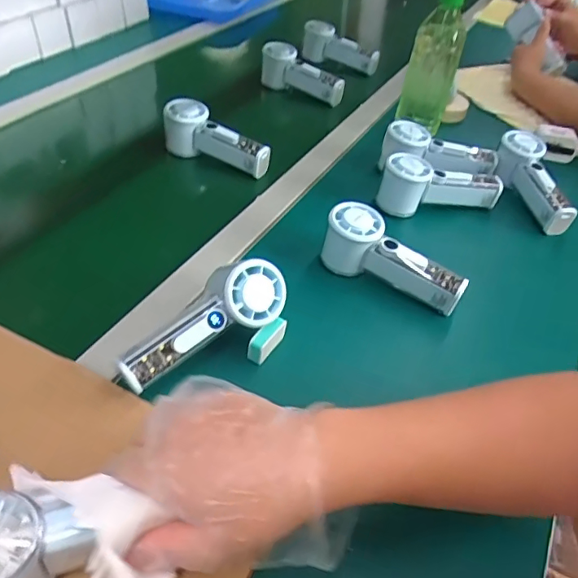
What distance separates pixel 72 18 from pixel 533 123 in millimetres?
829

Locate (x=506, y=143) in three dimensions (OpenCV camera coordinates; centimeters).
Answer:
(29.1, -19.4, 68.9)

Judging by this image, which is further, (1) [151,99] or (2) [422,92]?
(1) [151,99]

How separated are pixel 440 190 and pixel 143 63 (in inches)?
32.32

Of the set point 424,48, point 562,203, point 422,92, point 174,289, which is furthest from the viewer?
point 422,92

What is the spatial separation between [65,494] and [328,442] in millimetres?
160

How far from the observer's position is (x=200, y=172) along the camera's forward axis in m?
0.707

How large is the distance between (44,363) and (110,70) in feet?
2.776

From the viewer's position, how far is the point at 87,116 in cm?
101.7

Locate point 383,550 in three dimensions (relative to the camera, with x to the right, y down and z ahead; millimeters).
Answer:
(67, 185, 364)

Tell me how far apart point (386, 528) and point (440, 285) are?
0.240 metres

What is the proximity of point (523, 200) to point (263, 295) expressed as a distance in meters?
0.435

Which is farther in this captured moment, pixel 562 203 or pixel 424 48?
pixel 424 48

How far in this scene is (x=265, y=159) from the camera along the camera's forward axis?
66.2 centimetres

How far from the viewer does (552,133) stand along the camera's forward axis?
2.489 ft

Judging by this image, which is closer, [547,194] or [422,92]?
[547,194]

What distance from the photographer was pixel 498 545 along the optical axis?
349mm

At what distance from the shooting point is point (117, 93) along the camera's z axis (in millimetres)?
1135

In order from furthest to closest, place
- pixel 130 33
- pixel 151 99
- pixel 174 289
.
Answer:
pixel 151 99
pixel 130 33
pixel 174 289

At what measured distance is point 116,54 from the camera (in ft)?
3.483

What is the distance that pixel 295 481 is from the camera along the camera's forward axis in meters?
0.275

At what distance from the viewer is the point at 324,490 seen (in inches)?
10.86

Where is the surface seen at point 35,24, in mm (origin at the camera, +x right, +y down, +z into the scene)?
(-426, -444, 866)
